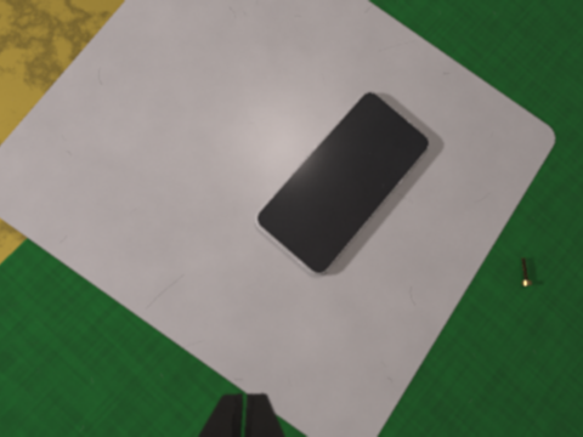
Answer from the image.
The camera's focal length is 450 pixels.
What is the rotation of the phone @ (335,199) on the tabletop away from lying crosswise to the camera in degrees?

Roughly 50 deg

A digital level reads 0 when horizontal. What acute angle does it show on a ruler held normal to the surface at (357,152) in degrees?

Roughly 90 deg

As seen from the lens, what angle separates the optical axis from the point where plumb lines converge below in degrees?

Roughly 10 deg

